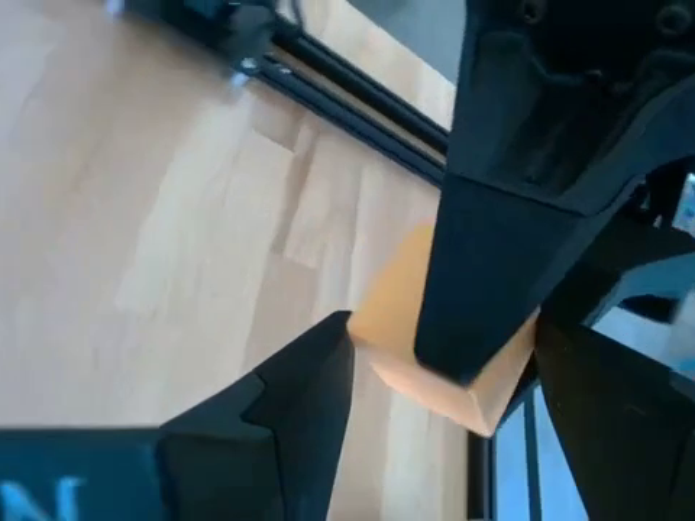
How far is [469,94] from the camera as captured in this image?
0.285 ft

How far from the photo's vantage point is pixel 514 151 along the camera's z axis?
82 millimetres

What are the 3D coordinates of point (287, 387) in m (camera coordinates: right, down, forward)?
(-0.009, 0.019, 0.071)

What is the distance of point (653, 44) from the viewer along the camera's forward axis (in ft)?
0.264

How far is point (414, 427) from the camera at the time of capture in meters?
0.416

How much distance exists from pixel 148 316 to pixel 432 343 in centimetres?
28.3

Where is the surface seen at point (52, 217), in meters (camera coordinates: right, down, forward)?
(-0.186, -0.027, 0.310)

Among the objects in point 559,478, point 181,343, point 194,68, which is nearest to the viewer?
point 181,343

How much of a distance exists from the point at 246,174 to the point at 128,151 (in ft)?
0.299

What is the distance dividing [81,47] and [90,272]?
17.6 centimetres

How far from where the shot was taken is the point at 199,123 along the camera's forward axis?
39.5 centimetres

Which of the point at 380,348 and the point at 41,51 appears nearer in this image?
the point at 380,348

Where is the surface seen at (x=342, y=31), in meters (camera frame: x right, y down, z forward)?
(-0.005, -0.264, 0.537)

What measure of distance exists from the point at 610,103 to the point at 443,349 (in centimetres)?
5.4

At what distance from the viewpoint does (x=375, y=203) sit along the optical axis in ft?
1.588

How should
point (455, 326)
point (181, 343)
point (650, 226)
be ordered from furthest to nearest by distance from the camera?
1. point (181, 343)
2. point (650, 226)
3. point (455, 326)

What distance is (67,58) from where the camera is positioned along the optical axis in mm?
350

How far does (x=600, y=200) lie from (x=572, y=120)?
1.7 centimetres

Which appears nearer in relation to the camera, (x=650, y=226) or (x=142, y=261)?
(x=650, y=226)

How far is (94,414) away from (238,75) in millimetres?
301

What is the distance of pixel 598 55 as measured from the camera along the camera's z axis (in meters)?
0.084

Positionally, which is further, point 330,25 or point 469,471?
point 330,25

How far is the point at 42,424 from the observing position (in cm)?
27.2
